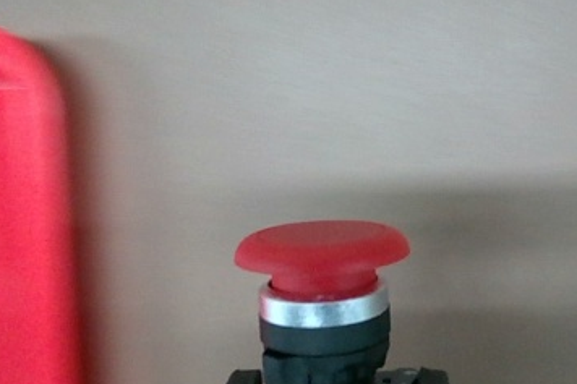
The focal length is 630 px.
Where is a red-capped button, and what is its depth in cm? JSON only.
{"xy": [315, 260], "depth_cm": 13.4}
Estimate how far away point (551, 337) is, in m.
0.27
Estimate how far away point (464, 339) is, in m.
0.27
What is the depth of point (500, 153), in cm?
26.6
